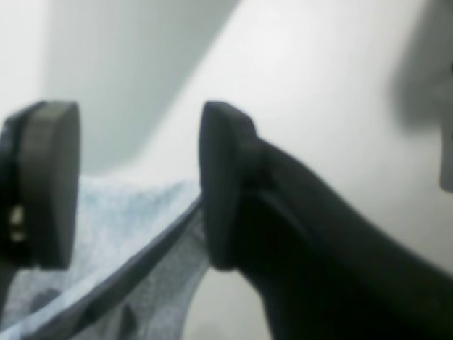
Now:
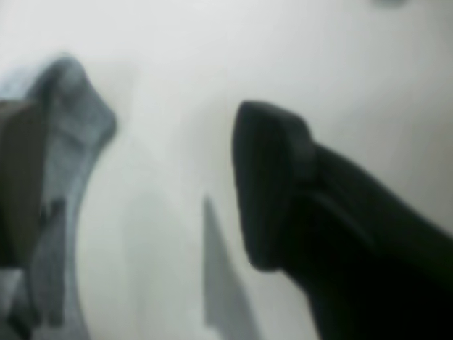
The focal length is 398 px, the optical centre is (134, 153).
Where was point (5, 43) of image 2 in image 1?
[161, 157]
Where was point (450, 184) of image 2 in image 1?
out of view
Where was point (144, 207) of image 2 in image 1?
[246, 305]
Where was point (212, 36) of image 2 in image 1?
hidden
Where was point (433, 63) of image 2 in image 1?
out of view
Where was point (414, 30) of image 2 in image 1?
out of view
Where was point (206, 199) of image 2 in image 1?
hidden
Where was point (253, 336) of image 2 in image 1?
out of view
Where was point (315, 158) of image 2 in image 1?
on the gripper
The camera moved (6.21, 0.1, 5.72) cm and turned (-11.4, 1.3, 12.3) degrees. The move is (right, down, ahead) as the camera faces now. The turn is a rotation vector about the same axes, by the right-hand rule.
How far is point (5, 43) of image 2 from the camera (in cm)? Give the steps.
Match in image 1: (161, 157)
Lens distortion: small
Without the rotation = (161, 157) rotated by (11.4, -1.3, -12.3) degrees = (144, 73)
Parallax in x = 144 - 5 = 139 px
Pixels from centre = 144 - 134 = 10 px
Depth = (focal length · move right - pixels from centre · move ahead) / parallax = (398 · 6.21 - 10 · 5.72) / 139 = (2471.58 - 57.2) / 139 = 2414.38 / 139 = 17.4 cm
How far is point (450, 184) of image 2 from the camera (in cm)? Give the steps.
Match in image 1: out of view, so can't triangulate
Estimated depth ≈ 15.6 cm
